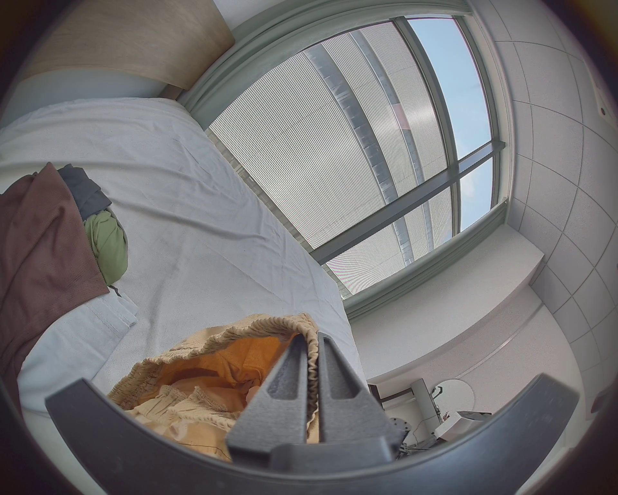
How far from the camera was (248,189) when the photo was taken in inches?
38.93

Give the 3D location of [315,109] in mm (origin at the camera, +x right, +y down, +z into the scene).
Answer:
(44, -905, 903)

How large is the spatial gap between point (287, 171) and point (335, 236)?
2.380 feet

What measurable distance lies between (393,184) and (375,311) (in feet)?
5.065

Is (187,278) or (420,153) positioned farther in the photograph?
(420,153)

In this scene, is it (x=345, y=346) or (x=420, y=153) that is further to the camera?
(x=420, y=153)

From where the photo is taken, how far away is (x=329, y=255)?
150.1 centimetres

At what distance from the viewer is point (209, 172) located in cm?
64.8

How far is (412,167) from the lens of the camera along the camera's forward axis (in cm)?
124.0

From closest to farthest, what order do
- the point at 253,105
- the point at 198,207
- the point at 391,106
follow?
the point at 198,207
the point at 253,105
the point at 391,106

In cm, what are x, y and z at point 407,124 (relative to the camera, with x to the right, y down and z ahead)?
(78.4, -97.3, 101.5)

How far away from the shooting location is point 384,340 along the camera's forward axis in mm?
1724

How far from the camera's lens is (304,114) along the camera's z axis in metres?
0.915

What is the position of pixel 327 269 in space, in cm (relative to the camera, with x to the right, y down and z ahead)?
(18.2, 20.9, 162.7)

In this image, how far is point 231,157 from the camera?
981 mm

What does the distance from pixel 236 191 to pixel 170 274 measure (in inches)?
24.30

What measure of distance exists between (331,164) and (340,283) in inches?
47.40

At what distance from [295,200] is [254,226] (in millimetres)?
563

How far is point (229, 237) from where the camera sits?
1.884 ft

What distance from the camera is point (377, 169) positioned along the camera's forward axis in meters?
1.220

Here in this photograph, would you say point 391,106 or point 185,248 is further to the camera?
point 391,106

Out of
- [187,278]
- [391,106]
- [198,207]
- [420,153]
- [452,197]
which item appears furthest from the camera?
[452,197]

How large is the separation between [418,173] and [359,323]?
1.850m
